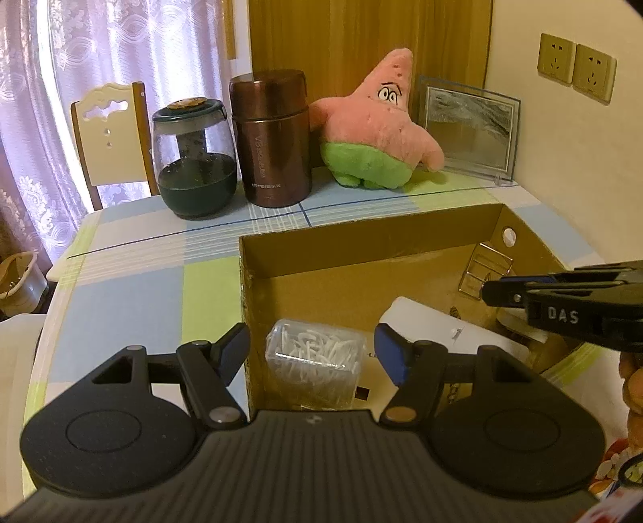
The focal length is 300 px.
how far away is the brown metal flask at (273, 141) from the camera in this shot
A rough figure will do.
approximately 0.38 metres

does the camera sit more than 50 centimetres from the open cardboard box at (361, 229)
nope

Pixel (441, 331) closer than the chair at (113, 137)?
yep

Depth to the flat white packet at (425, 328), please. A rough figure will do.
approximately 0.25 metres

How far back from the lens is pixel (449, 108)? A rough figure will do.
approximately 0.47 metres

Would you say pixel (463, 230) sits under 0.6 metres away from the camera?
yep

